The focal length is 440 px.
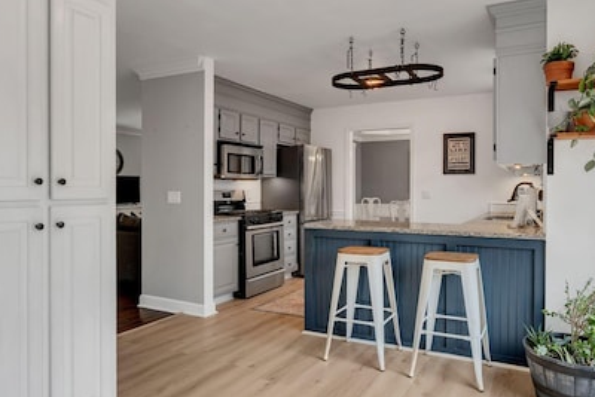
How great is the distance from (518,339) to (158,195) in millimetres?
3405

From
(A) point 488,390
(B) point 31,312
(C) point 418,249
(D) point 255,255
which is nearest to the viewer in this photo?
(B) point 31,312

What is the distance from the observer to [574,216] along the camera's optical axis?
2.55 metres

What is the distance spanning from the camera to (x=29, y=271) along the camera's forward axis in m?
1.84

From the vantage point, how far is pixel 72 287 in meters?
1.99

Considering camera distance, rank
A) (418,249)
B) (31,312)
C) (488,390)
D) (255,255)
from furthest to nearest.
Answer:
(255,255) > (418,249) > (488,390) > (31,312)

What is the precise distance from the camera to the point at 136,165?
28.9 ft

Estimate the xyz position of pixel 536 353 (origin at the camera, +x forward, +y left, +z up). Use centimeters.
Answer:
(227, -127, -82)

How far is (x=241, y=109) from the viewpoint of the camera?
5179 mm

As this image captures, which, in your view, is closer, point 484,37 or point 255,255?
point 484,37

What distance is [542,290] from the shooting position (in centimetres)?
268

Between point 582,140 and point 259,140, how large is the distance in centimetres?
365

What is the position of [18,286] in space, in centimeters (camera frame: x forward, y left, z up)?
(181, 109, -34)

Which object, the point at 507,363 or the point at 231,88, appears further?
the point at 231,88

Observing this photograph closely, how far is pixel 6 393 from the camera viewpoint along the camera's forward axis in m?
1.79

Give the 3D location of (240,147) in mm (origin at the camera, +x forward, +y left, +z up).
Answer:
(5109, 642, 580)

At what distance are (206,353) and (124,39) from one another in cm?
255

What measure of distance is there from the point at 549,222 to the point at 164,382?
8.34 ft

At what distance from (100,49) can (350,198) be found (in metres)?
4.63

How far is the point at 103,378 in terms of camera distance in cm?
213

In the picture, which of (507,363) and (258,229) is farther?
(258,229)

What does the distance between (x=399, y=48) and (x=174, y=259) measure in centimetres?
287

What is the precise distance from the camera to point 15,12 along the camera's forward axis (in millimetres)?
1802
